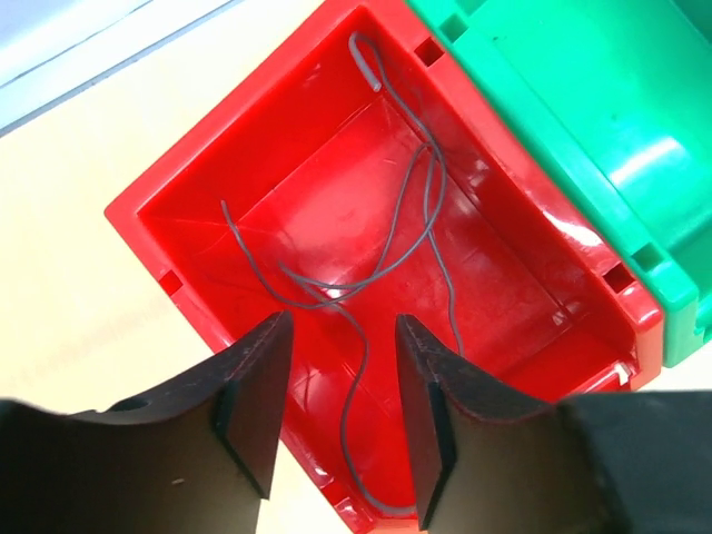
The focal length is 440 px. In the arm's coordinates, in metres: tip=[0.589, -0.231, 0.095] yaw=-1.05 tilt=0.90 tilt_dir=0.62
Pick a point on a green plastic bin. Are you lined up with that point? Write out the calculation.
Green plastic bin: pixel (599, 83)
Spot straight below the gripper: (364, 307)
Gap right in the image ≈ 0.107 m
Gap up in the image ≈ 0.100 m
Image right, in the arm's axes = (cos(yaw), sin(yaw)) = (cos(-1.05), sin(-1.05)) = (0.498, -0.867)
Image up, in the arm's axes = (-sin(yaw), cos(yaw)) = (0.867, 0.498)
Move = gap right × image right + gap up × image up = 0.107 × (0.498, -0.867) + 0.100 × (0.867, 0.498) = (0.140, -0.043) m
Target = tip + move = (0.589, -0.231) + (0.140, -0.043) = (0.729, -0.274) m
Distance to move = √(0.140² + (-0.043)²) = 0.146 m
Lined up (within 0.02 m)? 0.146 ≥ 0.02, so no
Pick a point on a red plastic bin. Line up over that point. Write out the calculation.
Red plastic bin: pixel (305, 150)
Spot straight below the gripper: (364, 307)
Gap right in the image ≈ -0.025 m
Gap up in the image ≈ 0.073 m
Image right, in the arm's axes = (cos(yaw), sin(yaw)) = (cos(-1.05), sin(-1.05)) = (0.498, -0.867)
Image up, in the arm's axes = (-sin(yaw), cos(yaw)) = (0.867, 0.498)
Move = gap right × image right + gap up × image up = -0.025 × (0.498, -0.867) + 0.073 × (0.867, 0.498) = (0.051, 0.058) m
Target = tip + move = (0.589, -0.231) + (0.051, 0.058) = (0.640, -0.173) m
Distance to move = √(0.051² + 0.058²) = 0.077 m
Lined up to begin with (within 0.02 m)? 0.077 ≥ 0.02, so no
